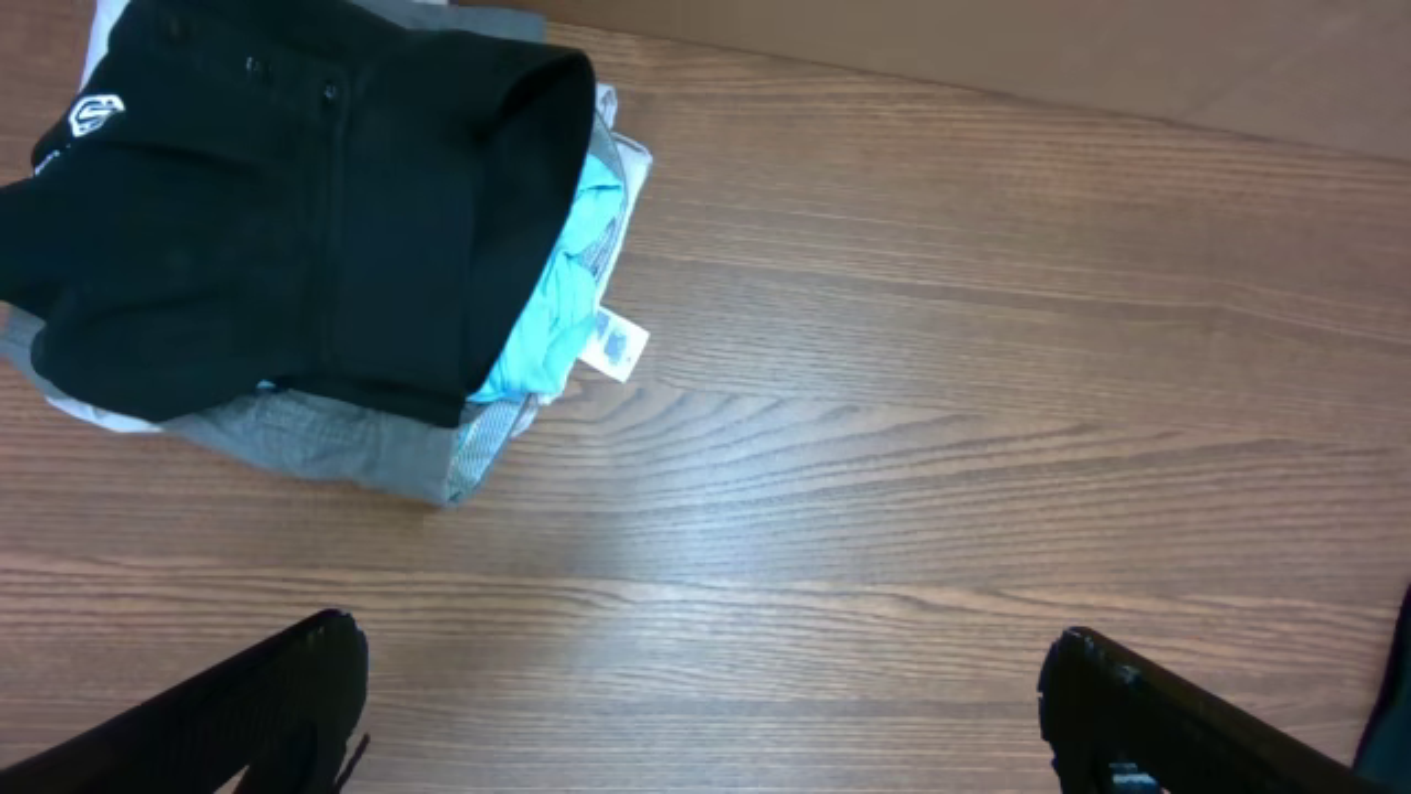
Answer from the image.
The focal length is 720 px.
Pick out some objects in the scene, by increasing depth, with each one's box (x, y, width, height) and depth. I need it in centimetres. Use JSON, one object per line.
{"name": "black folded shirt", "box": [0, 0, 595, 426], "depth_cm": 31.2}
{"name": "gray folded garment", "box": [0, 0, 622, 505], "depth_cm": 35.4}
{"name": "light blue garment", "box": [470, 157, 154, 247], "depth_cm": 35.9}

